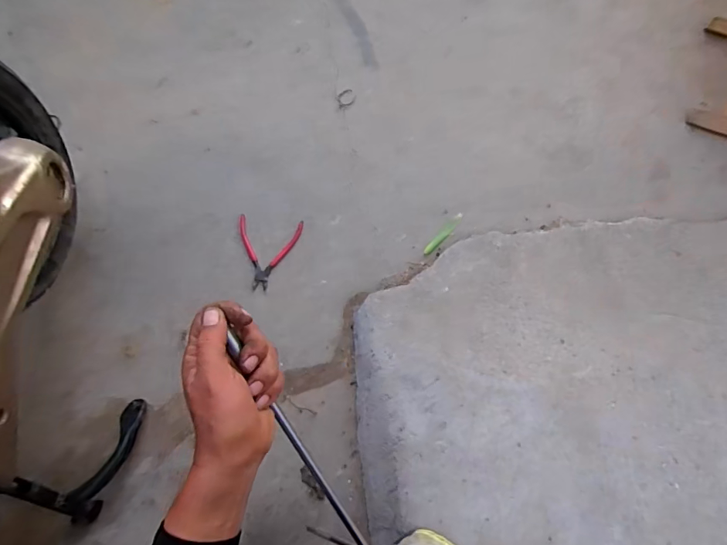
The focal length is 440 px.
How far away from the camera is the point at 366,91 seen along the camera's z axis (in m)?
0.911

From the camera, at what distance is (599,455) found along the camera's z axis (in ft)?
2.096

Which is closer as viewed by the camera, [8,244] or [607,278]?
[8,244]

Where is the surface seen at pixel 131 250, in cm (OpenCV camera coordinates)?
(-41.6, -3.9, 78.4)

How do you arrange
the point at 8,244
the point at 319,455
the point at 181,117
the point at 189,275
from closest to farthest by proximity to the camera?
the point at 8,244 < the point at 319,455 < the point at 189,275 < the point at 181,117

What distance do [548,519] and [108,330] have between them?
73.9 cm

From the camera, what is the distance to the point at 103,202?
2.649ft

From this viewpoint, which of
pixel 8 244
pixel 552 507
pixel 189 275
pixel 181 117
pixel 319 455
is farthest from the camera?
pixel 181 117

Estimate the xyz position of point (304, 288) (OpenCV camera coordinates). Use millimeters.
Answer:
(-105, 28, 779)

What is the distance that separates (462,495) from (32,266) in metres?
0.635

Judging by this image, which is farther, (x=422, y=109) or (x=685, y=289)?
(x=422, y=109)

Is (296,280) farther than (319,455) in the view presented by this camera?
Yes

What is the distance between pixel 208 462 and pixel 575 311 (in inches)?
24.09

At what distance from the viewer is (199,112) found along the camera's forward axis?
86.2 centimetres

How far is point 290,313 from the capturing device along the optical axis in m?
0.758

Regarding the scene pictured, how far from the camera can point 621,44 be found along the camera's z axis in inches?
36.70

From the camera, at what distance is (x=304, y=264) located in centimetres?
79.4

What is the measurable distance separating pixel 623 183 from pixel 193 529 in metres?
0.892

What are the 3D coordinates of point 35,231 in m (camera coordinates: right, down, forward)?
(-0.398, -0.050, 0.529)

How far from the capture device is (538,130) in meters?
0.880

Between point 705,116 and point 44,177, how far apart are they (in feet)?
3.696

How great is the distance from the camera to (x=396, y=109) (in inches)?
35.33

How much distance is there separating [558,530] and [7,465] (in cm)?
69.3
